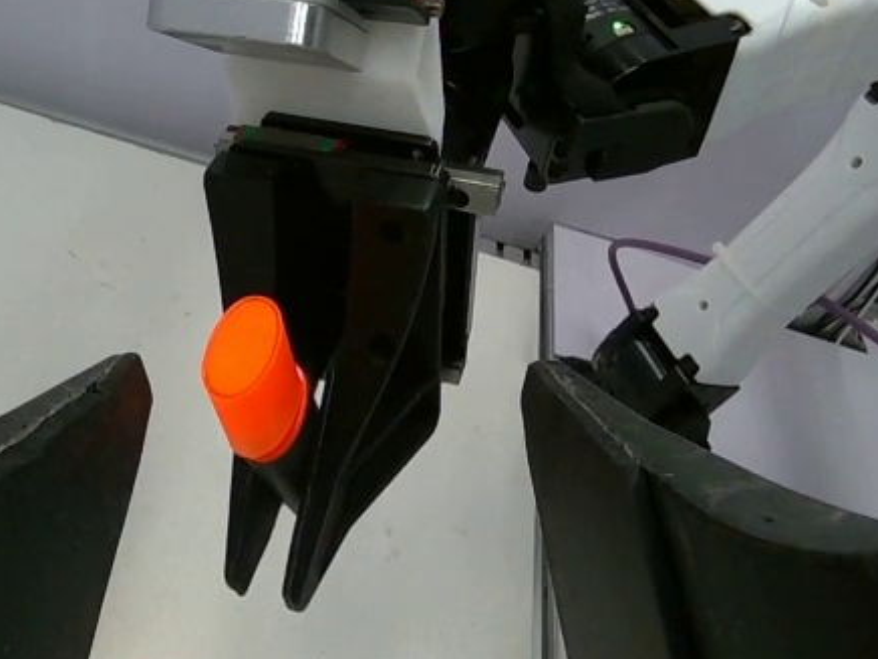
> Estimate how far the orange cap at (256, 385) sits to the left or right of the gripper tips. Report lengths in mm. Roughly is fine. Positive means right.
-16
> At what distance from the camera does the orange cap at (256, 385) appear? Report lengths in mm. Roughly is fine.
167
